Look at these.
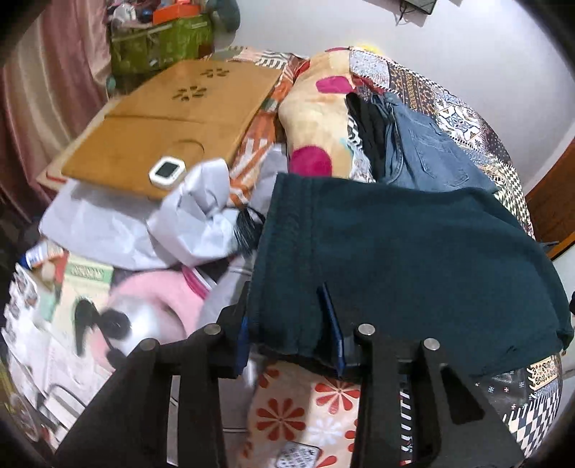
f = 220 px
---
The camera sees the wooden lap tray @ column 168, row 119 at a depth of 321 mm.
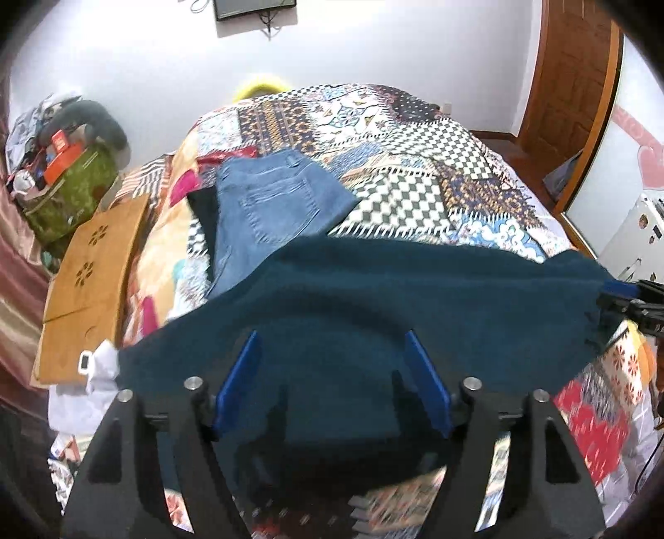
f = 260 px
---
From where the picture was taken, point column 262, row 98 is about 633 mm away.
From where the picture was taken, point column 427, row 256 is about 245 mm away.
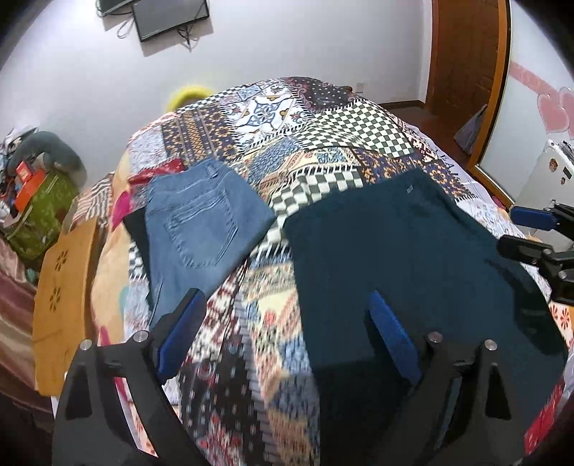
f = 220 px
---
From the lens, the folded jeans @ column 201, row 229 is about 337 mm away.
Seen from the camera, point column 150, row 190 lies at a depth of 392 mm.
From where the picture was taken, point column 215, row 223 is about 335 mm away.
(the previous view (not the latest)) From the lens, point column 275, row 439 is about 148 mm away.
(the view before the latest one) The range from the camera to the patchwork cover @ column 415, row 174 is 379 mm.
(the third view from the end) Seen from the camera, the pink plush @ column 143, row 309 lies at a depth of 166 mm.
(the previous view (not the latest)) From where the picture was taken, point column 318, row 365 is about 188 mm away.
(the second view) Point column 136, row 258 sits 465 mm from the camera.
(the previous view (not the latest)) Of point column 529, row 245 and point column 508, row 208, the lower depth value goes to point column 529, row 245.
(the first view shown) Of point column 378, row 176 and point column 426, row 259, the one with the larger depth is point column 378, row 176.
